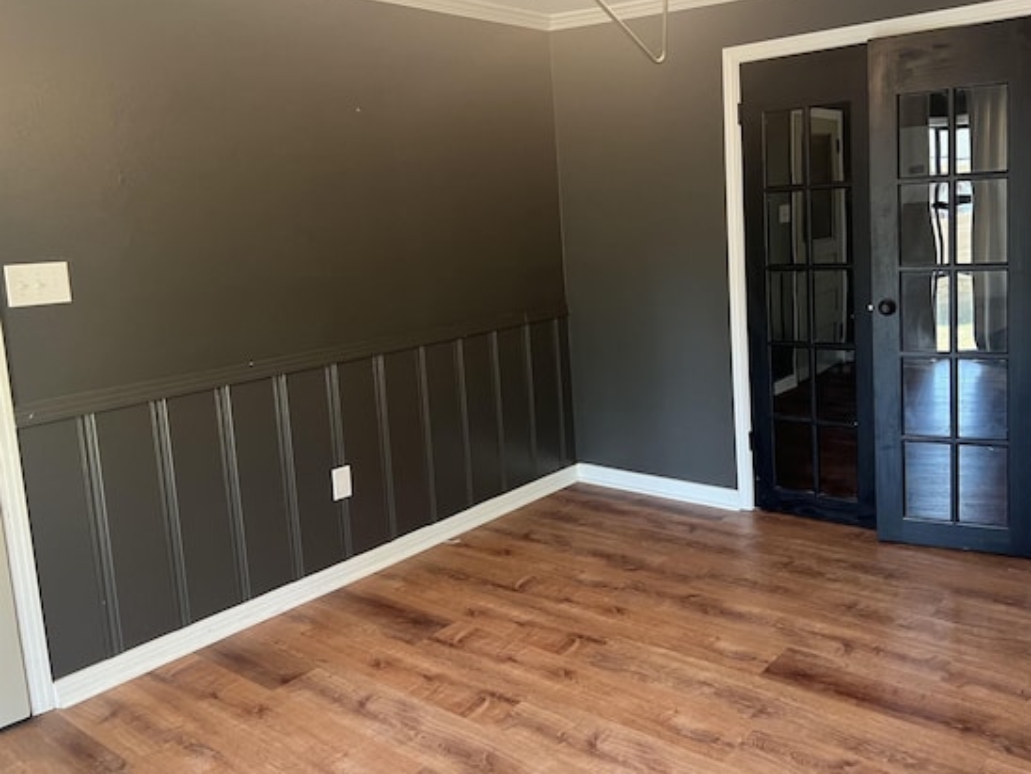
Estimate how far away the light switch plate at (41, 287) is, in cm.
269.3
